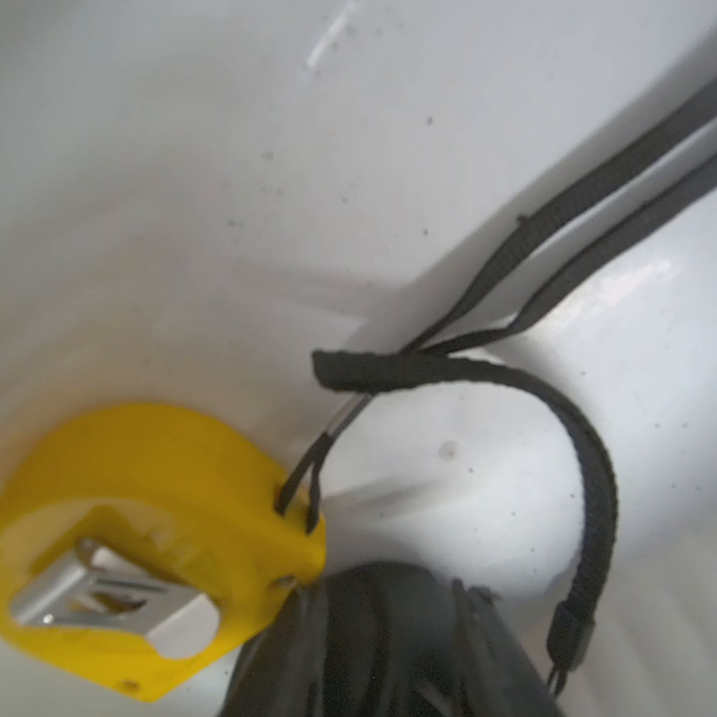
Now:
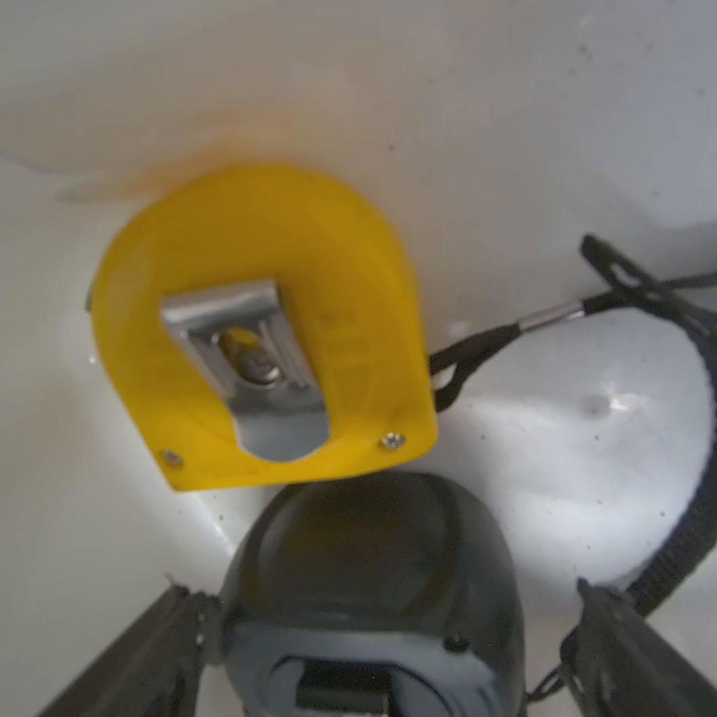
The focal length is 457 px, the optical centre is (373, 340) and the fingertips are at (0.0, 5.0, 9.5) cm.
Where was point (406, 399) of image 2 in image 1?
[258, 553]
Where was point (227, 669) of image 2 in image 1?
out of view
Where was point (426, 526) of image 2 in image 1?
[360, 626]
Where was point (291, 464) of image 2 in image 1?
[212, 645]
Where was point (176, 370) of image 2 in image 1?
[68, 632]
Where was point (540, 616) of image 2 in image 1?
[530, 618]
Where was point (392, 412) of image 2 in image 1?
[256, 567]
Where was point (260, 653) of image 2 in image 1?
out of view
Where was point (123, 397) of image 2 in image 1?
[60, 664]
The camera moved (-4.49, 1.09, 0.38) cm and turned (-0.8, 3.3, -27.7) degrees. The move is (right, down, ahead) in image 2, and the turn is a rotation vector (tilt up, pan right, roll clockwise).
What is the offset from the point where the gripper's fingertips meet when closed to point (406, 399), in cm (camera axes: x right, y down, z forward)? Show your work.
In image 1: (258, 553)
Lens distortion: small
With the camera's turn undone = (258, 553) rotated by (0.8, -3.3, 27.7) degrees = (145, 465)
Parallax in x = 145 - 406 = -261 px
Pixels from centre = 145 - 373 = -228 px
Depth = (focal length * move right - pixels from centre * move ahead) / parallax = (457 * (-4.49) - (-228) * 0.38) / (-261) = (-2051.93 - (-86.64)) / (-261) = -1965.29 / (-261) = 7.5 cm
Right of the camera = (x - centre x) * depth / focal length = (406 - 373) * 7.5 / 457 = 0.5 cm
Down from the camera = (y - centre y) * depth / focal length = (399 - 340) * 7.5 / 457 = 1.0 cm
Offset = (right, down, depth) - fingertips = (0.5, 1.0, 7.5) - (0.0, 5.0, 9.5) = (0.5, -4.0, -2.0) cm
Would closing now pinch that exact spot? no
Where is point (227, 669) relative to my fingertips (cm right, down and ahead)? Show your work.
In image 1: out of view, so can't triangulate
Depth by eye ≈ 9.0 cm
Right of the camera ≈ -2.9 cm
Down from the camera ≈ 6.0 cm
Offset = (right, down, depth) - fingertips = (-2.9, 6.0, 9.0) - (0.0, 5.0, 9.5) = (-2.9, 1.0, -0.5) cm
Would closing now pinch that exact spot? maybe
